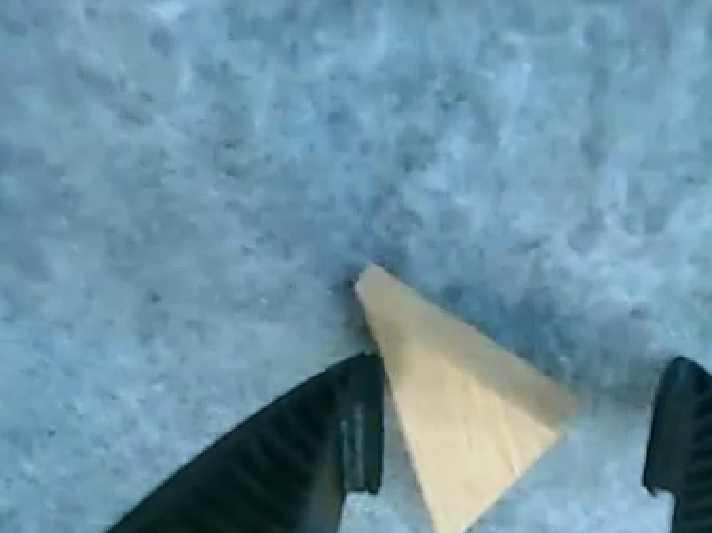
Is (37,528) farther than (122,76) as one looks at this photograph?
Yes

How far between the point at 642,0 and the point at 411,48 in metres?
0.03

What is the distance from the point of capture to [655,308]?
116 millimetres

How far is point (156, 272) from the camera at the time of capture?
0.12 meters

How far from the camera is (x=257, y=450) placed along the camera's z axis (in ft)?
0.34

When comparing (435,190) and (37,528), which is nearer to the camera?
(435,190)

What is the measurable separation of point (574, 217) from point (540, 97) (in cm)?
1.7

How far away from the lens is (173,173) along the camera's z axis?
117mm

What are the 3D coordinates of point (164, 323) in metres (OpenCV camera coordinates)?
(-0.028, 0.008, 0.129)

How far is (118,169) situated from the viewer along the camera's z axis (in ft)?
0.39

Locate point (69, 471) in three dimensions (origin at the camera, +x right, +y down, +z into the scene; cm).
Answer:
(-4.6, 3.3, 14.6)

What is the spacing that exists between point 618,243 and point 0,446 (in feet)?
0.34

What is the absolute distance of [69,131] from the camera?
4.60 inches

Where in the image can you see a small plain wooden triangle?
[462, 410]

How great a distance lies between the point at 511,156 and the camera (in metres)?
0.11

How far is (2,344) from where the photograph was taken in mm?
136

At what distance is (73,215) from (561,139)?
0.07 m
